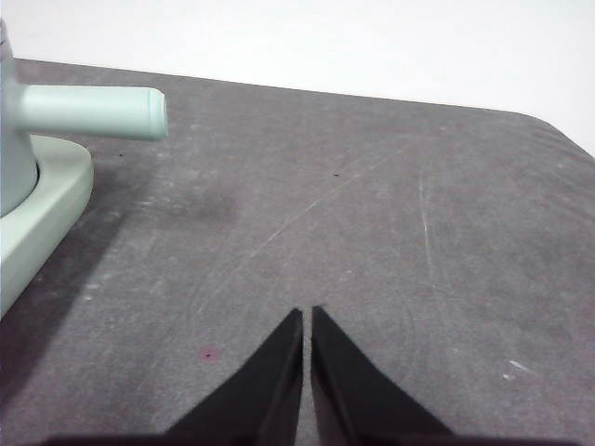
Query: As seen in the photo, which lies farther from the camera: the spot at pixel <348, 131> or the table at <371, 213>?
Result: That's the spot at pixel <348, 131>.
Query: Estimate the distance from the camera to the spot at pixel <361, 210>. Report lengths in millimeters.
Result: I'd say 407 mm.
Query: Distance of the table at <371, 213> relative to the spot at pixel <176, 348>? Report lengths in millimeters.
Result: They're about 225 mm apart.
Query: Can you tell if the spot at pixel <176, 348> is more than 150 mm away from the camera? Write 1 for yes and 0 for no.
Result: 1
